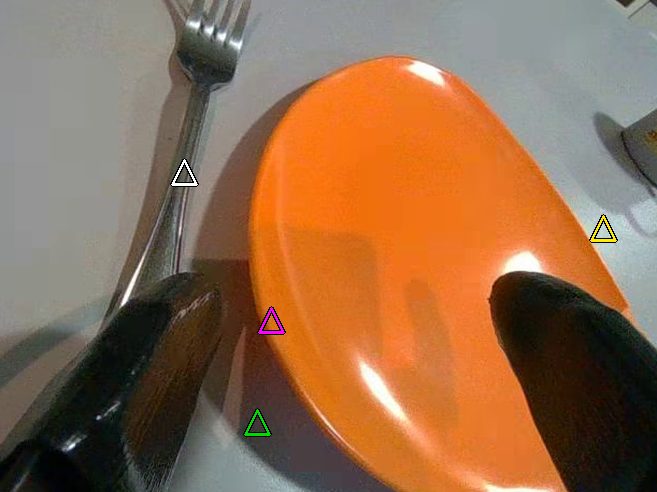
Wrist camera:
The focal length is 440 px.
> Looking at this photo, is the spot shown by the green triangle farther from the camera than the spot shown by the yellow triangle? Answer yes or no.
No.
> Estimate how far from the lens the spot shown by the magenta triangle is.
0.128 meters.
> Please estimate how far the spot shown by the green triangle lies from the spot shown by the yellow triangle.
0.289 meters.
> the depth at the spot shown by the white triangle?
0.148 meters.
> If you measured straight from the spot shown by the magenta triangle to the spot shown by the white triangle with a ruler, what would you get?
0.061 meters.
